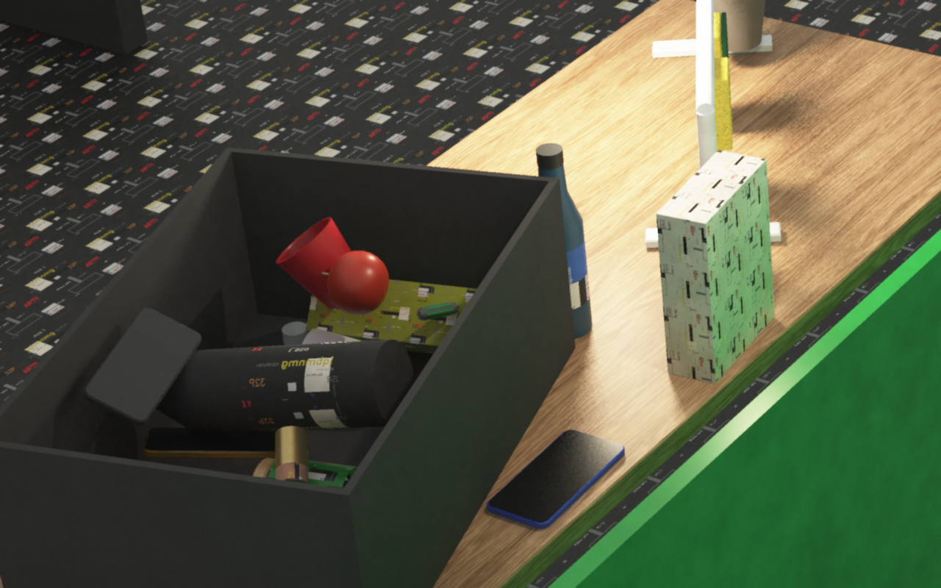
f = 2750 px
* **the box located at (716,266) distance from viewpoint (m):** 2.95
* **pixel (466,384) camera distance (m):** 2.78
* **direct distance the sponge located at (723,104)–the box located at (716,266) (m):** 0.39
